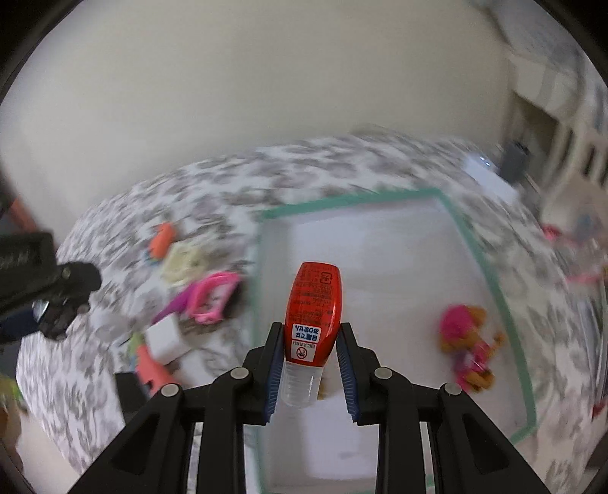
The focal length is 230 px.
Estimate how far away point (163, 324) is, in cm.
20.9
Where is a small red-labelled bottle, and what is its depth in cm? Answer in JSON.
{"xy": [313, 314], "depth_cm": 11.1}
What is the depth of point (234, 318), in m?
0.23
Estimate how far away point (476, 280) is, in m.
0.20
